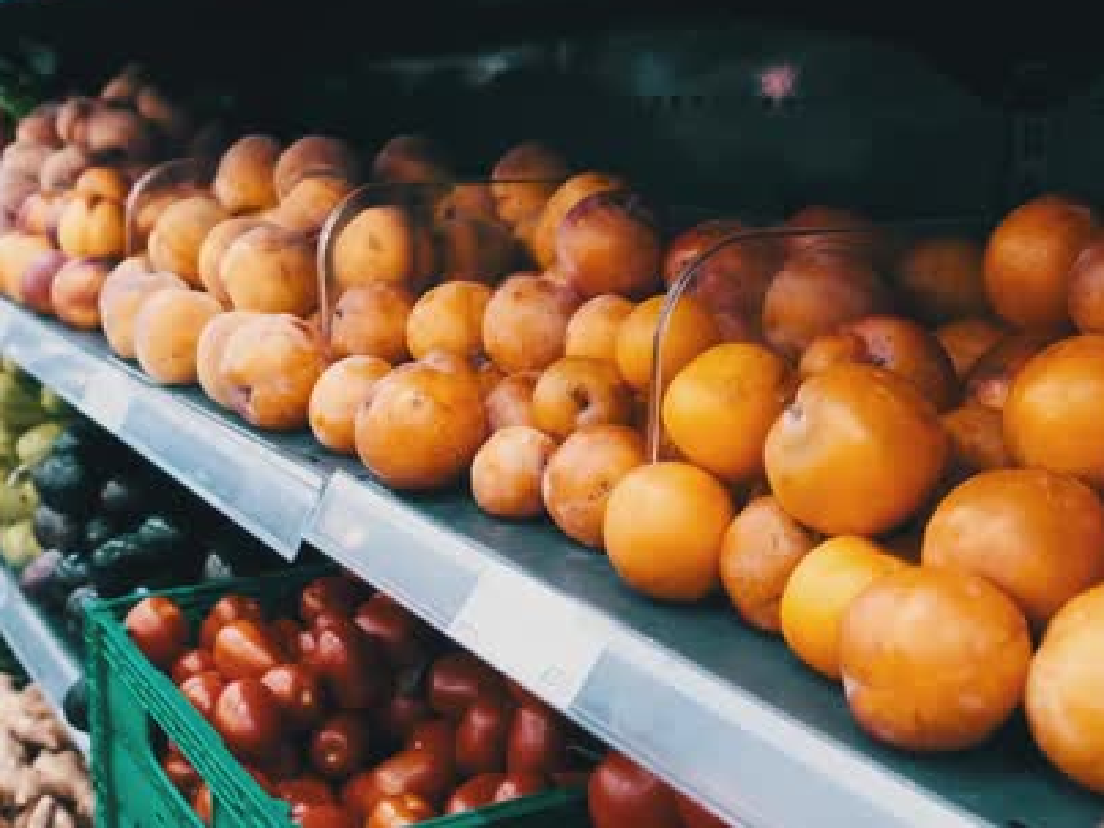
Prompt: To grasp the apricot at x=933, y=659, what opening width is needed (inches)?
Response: 2.1 in

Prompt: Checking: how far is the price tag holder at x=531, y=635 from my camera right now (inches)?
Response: 25.1 in

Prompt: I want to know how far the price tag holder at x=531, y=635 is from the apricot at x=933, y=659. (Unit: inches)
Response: 6.3 in

